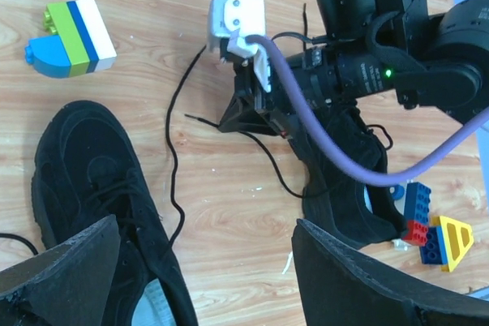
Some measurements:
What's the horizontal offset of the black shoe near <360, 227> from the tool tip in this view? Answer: Estimate: 18.6 cm to the right.
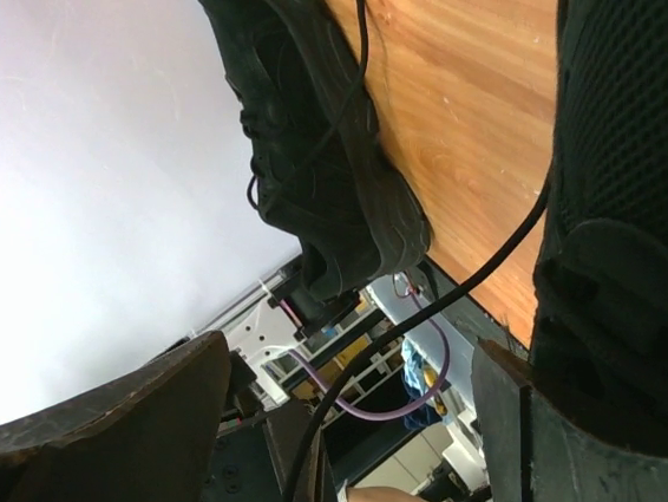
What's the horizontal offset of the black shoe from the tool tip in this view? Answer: Estimate: 1.9 cm to the left.
